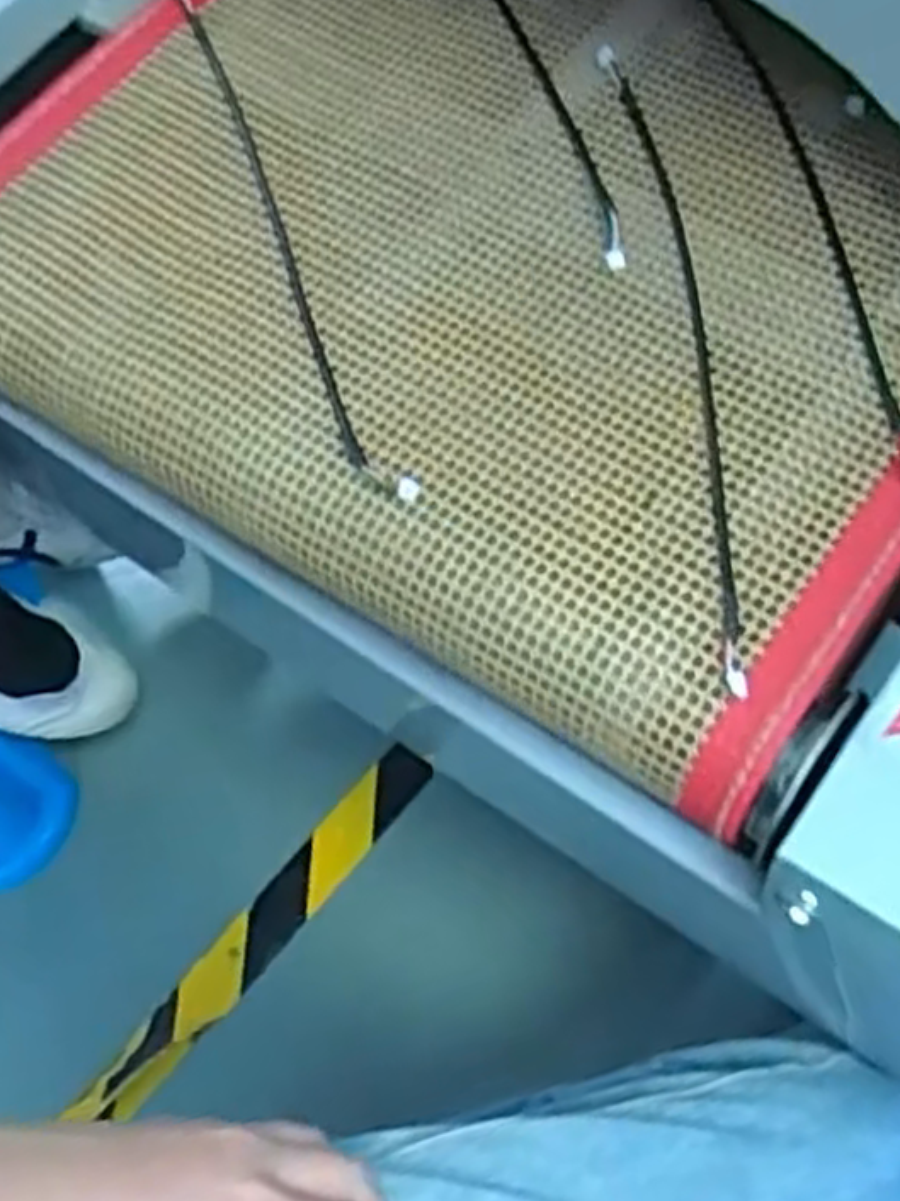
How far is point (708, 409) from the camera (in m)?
0.441
